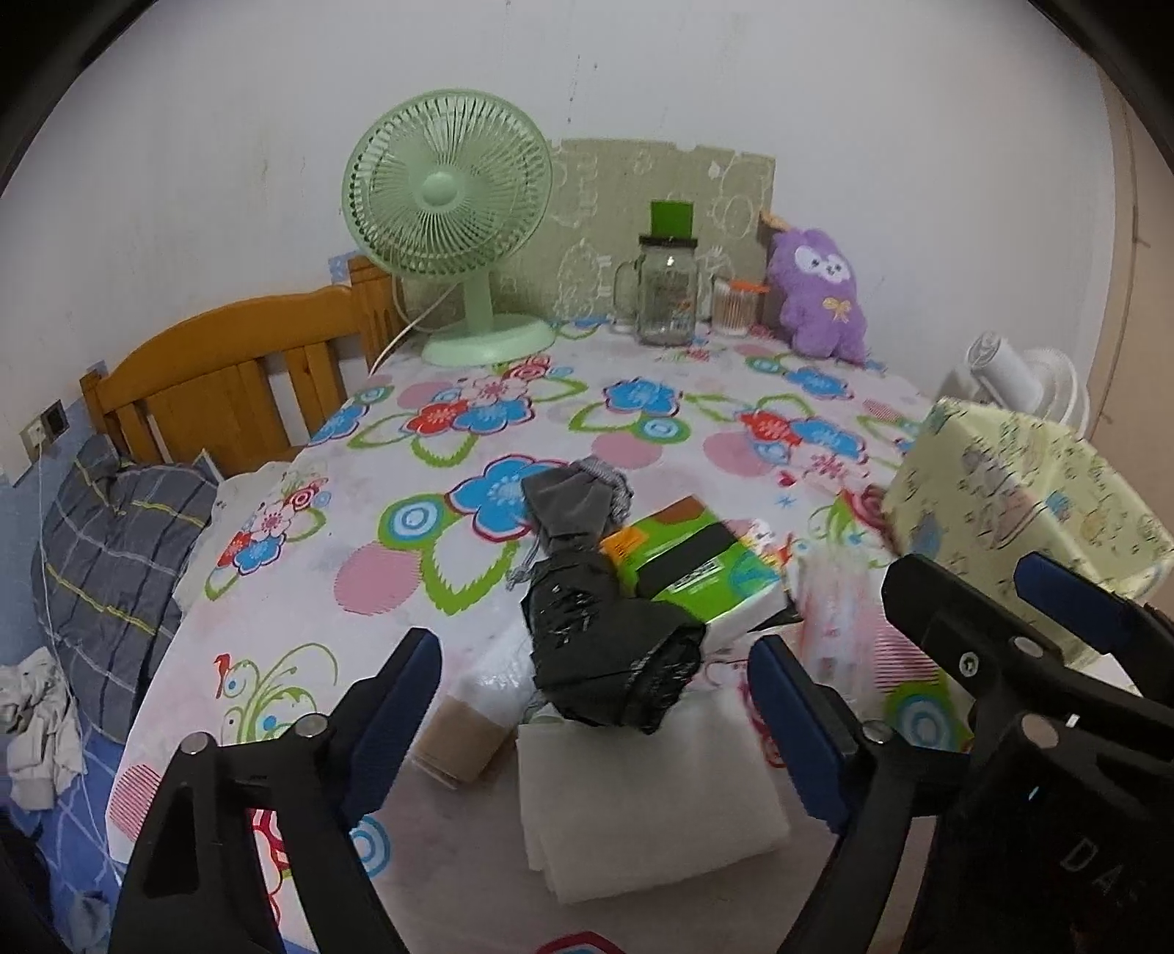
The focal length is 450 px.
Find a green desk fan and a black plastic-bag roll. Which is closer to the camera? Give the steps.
Green desk fan: at (446, 187), depth ~ 32.3 cm
Black plastic-bag roll: at (613, 660), depth ~ 13.0 cm
Comparison: 13.0 < 32.3
Closer to the camera: black plastic-bag roll
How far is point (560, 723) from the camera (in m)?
0.15
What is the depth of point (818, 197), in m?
0.50
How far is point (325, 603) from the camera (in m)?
0.22
